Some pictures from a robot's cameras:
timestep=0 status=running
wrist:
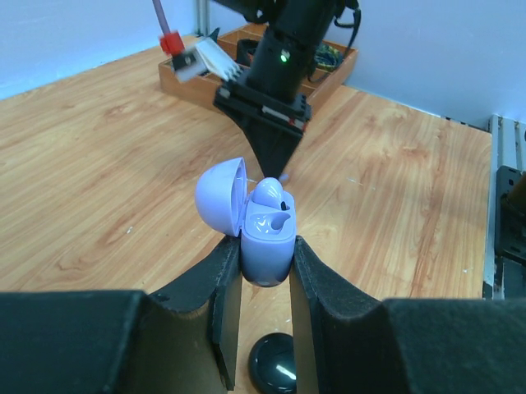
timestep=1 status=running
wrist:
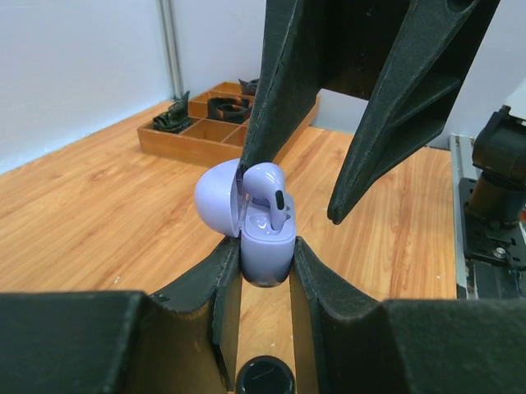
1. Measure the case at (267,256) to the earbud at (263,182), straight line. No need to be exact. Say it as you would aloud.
Three centimetres.
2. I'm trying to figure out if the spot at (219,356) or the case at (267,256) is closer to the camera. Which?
The spot at (219,356).
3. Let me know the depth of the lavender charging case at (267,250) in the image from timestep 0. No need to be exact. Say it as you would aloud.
Eleven centimetres.
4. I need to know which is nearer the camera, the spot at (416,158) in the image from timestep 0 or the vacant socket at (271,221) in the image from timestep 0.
The vacant socket at (271,221) in the image from timestep 0.
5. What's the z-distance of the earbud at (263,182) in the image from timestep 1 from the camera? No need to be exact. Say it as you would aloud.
Twelve centimetres.
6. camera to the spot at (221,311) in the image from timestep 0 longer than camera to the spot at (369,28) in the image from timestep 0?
No.
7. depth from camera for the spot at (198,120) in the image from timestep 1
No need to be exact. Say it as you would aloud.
Sixty-four centimetres.
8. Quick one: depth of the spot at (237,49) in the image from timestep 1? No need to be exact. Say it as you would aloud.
Eighty-one centimetres.
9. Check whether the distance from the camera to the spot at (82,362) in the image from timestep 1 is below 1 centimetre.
No.
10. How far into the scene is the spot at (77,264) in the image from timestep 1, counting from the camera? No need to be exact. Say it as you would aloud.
Thirty-eight centimetres.
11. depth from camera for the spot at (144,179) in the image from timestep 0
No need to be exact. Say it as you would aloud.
Forty centimetres.
